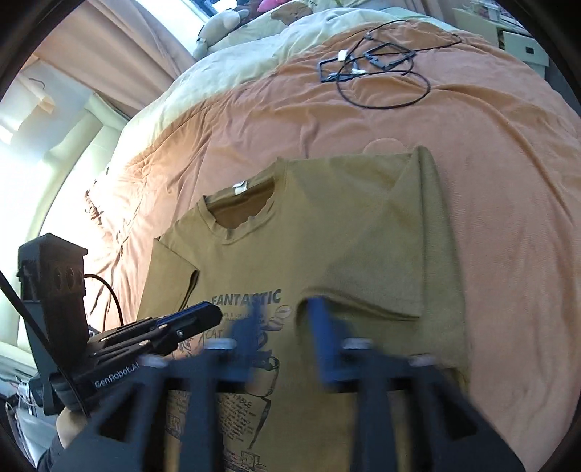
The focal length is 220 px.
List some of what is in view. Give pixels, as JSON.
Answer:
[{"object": "folded-in sleeve", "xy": [385, 254]}]

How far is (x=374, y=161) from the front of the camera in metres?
0.24

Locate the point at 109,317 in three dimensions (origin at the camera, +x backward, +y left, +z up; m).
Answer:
(-0.567, 0.587, -0.257)

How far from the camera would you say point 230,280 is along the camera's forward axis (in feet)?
1.00

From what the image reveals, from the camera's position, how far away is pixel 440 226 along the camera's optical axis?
0.586ft

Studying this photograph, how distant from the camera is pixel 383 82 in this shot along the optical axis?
0.28 metres

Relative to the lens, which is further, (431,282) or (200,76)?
(200,76)

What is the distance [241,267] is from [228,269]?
26 mm

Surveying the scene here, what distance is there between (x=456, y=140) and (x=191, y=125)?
0.71 metres

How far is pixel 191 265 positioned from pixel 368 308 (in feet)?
0.97

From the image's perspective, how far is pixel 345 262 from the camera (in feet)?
0.69

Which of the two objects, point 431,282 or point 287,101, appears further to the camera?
point 287,101

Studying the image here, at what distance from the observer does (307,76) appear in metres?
0.40

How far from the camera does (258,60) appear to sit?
556mm

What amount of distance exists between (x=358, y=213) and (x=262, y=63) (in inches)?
24.42

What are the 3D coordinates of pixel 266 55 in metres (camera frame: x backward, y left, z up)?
(-0.554, 0.056, 0.600)

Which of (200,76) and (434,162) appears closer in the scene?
(434,162)

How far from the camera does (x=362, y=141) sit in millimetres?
266
